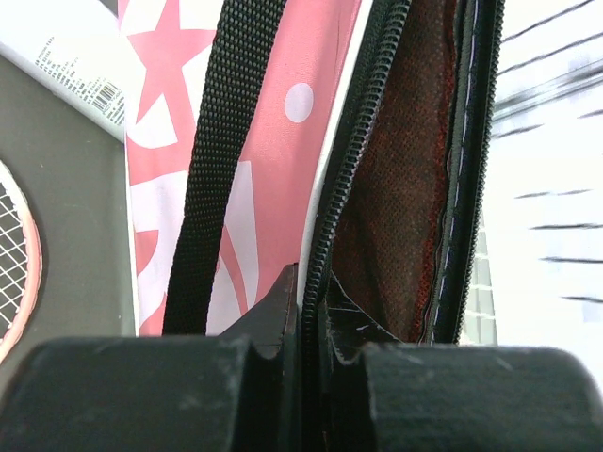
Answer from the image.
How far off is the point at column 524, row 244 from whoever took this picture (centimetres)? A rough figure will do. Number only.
65
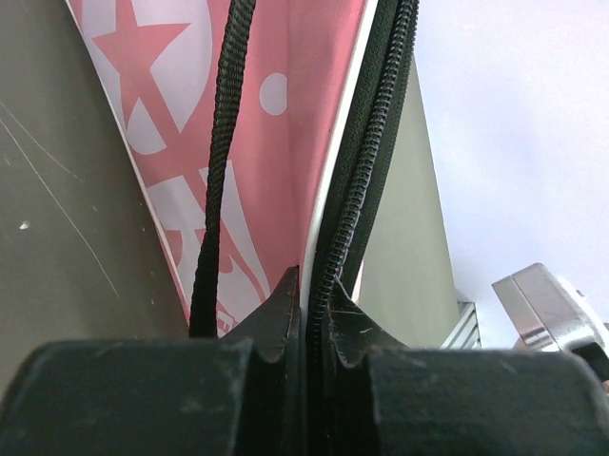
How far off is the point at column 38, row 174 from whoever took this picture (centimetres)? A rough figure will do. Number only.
20
